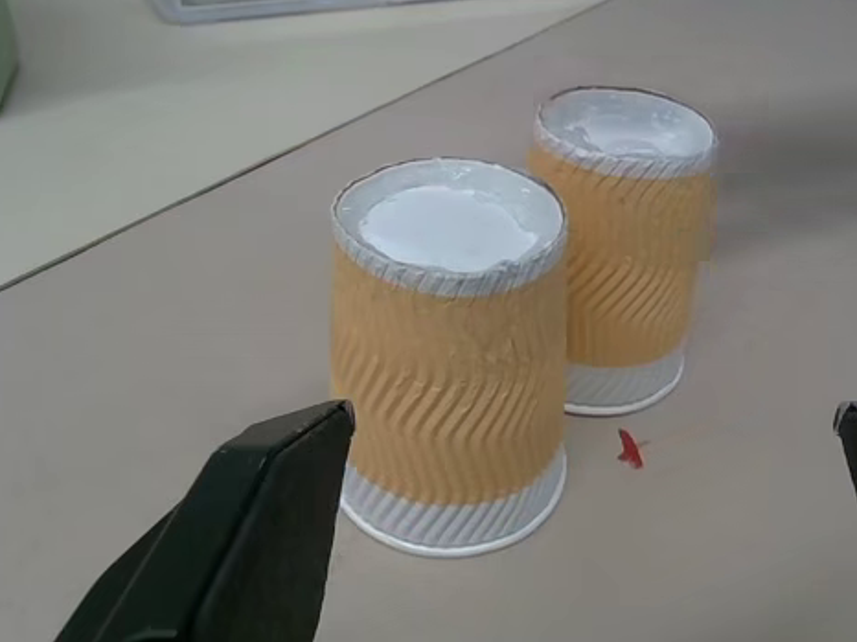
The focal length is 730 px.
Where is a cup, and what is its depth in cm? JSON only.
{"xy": [626, 157], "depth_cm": 19.8}
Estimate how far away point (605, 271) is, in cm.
21.4
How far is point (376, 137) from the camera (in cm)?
38.5
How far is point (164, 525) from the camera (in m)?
0.069
